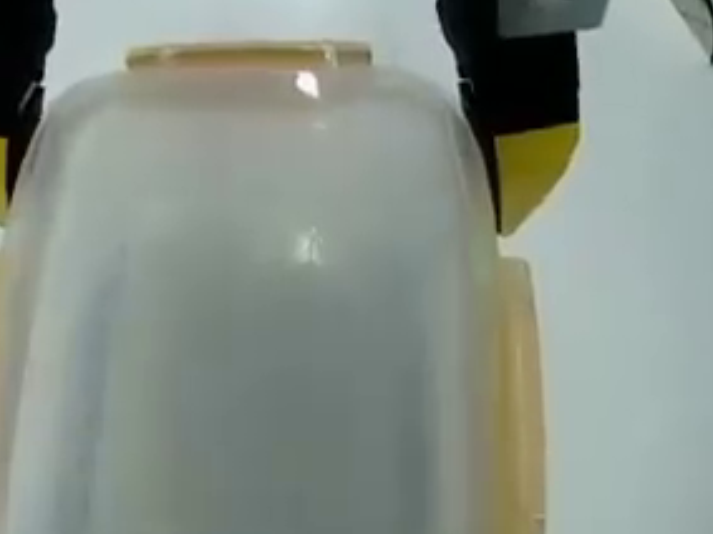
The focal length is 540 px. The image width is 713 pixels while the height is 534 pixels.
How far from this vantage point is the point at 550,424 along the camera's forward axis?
6.60 inches

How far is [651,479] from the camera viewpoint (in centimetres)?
16.4

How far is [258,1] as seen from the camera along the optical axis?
248 millimetres

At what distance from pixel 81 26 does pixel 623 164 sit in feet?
0.890

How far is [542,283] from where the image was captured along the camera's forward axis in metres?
0.191

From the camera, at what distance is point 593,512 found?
15.6 centimetres

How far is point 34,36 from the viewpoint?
80 millimetres

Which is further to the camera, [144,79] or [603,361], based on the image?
[603,361]

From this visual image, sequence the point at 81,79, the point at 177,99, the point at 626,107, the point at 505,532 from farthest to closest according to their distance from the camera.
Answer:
the point at 626,107 > the point at 81,79 > the point at 177,99 > the point at 505,532

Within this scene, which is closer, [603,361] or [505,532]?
[505,532]

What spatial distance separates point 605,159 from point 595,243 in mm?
49

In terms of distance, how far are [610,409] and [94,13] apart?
298 millimetres

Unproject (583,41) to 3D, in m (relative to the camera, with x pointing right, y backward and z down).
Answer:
(0.134, -0.267, -0.132)

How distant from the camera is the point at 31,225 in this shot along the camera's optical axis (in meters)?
0.098

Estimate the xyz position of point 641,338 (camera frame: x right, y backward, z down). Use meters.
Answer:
(0.113, -0.188, 0.021)

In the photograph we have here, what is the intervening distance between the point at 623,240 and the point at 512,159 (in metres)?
0.129

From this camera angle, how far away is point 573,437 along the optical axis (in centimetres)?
16.7
